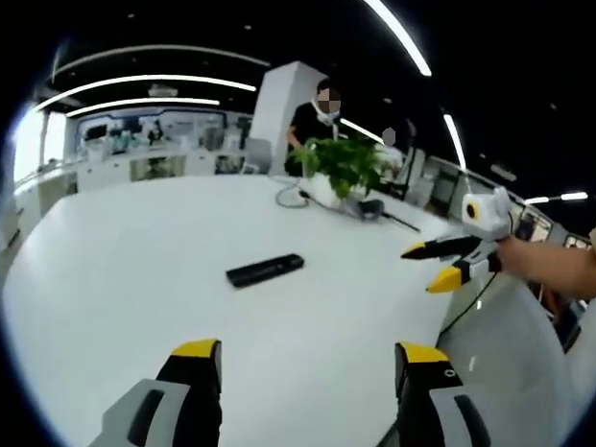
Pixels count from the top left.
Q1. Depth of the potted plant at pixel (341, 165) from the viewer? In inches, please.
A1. 27.5 inches.

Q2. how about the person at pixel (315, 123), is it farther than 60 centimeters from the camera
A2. Yes.

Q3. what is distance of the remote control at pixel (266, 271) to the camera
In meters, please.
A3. 0.337 meters.

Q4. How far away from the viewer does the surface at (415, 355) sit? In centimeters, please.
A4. 7.3 centimeters.

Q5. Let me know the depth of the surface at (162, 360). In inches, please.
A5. 6.0 inches.

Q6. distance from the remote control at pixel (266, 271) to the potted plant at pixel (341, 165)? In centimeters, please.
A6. 50.7 centimeters.

